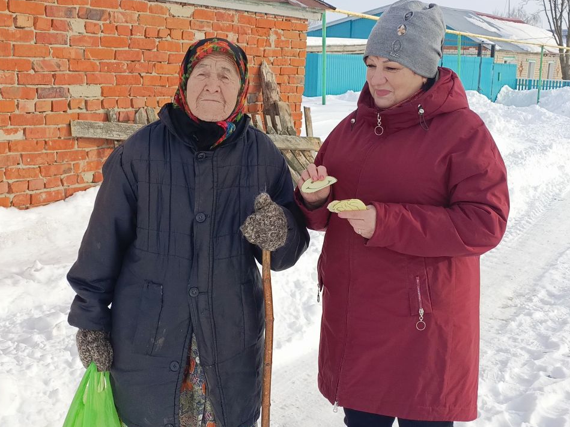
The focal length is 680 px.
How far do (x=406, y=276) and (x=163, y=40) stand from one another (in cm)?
419

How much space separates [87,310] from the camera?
200 cm

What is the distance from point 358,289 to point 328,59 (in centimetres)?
1579

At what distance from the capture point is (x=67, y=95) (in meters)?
5.02

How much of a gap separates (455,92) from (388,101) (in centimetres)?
20

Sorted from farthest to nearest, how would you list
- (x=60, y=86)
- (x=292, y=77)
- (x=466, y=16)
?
(x=466, y=16) → (x=292, y=77) → (x=60, y=86)

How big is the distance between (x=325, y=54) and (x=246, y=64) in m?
8.58

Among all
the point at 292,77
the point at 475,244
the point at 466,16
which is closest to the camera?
the point at 475,244

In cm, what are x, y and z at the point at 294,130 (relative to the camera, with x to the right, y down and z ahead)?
(9, -82, 678)

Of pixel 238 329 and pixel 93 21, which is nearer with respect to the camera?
pixel 238 329

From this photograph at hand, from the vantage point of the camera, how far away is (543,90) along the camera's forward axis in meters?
21.1

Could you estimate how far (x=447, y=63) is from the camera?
64.5 feet

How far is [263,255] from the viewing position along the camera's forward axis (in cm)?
212

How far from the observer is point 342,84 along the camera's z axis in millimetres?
17800

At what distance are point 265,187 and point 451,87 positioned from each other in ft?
2.09

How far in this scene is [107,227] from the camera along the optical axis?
197 centimetres

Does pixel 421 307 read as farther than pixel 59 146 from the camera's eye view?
No

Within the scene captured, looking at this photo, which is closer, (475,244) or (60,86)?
(475,244)

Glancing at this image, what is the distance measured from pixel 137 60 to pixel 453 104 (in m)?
3.98

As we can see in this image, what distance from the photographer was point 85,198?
5112 mm

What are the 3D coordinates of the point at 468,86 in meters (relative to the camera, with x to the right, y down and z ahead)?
(5.51, -3.81, 20.65)

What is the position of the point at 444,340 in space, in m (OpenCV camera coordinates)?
(0.47, 0.38, 2.04)

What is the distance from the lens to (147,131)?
6.68 ft
